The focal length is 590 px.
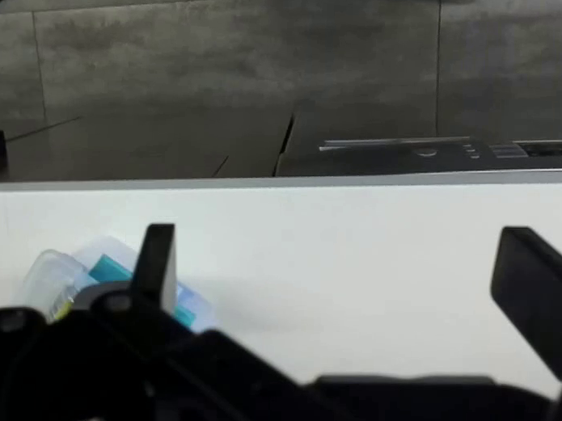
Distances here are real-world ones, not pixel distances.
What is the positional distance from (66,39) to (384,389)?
1465mm

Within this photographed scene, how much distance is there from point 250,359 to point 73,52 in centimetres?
145.1

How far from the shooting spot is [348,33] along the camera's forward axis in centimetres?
133.7

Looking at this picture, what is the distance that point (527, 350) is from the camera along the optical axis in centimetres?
54.8

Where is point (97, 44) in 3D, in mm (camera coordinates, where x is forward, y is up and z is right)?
(1382, 402, -444)

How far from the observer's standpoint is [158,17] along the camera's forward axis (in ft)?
4.45

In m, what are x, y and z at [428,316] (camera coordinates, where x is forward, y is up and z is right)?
(0.546, -0.093, 0.128)

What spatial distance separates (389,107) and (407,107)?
4.1 cm

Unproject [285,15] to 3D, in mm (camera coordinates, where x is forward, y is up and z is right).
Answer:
(1335, 442, 7)

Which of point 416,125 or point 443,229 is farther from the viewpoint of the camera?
point 416,125

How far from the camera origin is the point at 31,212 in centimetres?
53.7

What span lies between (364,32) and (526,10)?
0.34 metres

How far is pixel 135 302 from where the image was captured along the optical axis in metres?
0.12

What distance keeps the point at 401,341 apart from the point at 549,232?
0.511ft

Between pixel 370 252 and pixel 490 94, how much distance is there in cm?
95.4

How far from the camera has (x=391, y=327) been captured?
0.55 m

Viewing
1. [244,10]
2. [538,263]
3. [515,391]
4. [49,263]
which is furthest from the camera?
[244,10]

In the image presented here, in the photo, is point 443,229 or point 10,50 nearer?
point 443,229

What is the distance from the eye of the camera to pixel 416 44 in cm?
133.6

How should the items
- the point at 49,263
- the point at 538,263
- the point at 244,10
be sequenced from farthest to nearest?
the point at 244,10
the point at 49,263
the point at 538,263

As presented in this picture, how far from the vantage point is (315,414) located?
80mm

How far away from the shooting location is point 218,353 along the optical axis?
0.09 metres
